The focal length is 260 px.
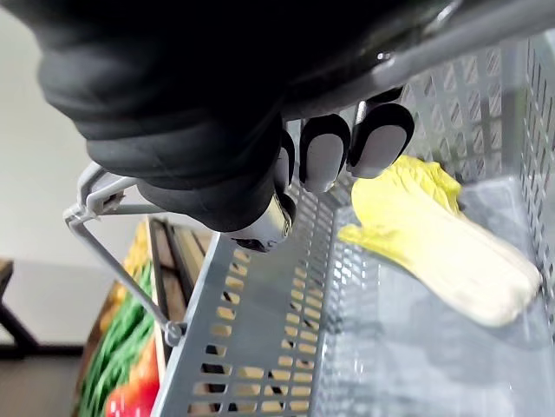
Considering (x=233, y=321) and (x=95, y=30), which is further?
(x=233, y=321)

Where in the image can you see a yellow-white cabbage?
[441, 251]

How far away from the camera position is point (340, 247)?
35.6cm

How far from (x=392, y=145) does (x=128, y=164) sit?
91 mm

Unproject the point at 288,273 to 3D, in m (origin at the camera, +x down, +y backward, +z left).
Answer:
(0.061, -0.291, -0.020)

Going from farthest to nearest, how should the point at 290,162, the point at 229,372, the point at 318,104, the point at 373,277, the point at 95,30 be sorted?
the point at 373,277 → the point at 229,372 → the point at 290,162 → the point at 318,104 → the point at 95,30

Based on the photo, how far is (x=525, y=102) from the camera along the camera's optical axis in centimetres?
20.5

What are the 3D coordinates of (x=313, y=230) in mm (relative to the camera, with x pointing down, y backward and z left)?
(16, -338, -56)

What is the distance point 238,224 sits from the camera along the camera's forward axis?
0.086m

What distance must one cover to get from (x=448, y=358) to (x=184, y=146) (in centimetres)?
29.9

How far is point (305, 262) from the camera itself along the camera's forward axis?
12.53 inches

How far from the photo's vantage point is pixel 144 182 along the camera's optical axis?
73 mm

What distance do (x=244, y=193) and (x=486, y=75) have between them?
9.67 inches

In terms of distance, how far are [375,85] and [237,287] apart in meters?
0.203

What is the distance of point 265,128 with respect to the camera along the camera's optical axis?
0.062 metres

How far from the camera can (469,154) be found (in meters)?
0.265

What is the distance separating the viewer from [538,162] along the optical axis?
0.195 m
